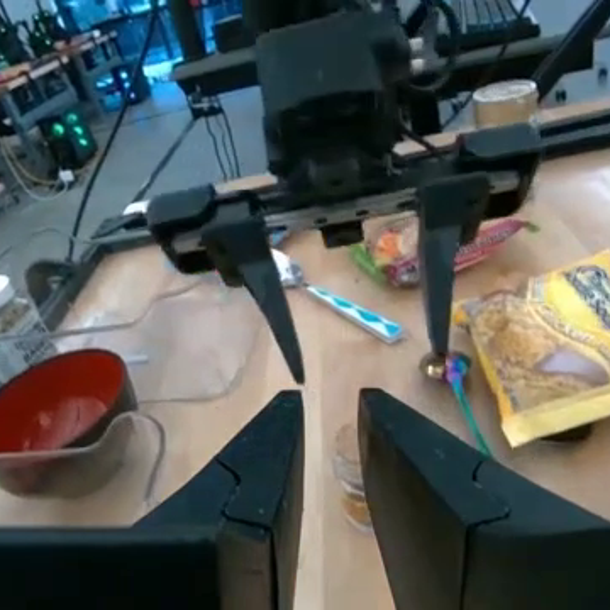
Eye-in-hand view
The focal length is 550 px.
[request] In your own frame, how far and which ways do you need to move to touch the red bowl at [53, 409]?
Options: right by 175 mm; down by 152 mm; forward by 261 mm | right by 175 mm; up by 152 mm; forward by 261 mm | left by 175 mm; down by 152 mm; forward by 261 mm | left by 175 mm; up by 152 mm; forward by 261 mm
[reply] left by 175 mm; down by 152 mm; forward by 261 mm
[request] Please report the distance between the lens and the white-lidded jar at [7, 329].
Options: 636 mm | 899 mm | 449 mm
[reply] 449 mm
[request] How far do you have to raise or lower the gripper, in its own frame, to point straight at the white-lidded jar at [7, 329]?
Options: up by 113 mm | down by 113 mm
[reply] down by 113 mm
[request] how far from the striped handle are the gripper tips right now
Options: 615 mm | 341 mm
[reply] 341 mm
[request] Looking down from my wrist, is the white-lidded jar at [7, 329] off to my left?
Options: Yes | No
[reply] Yes
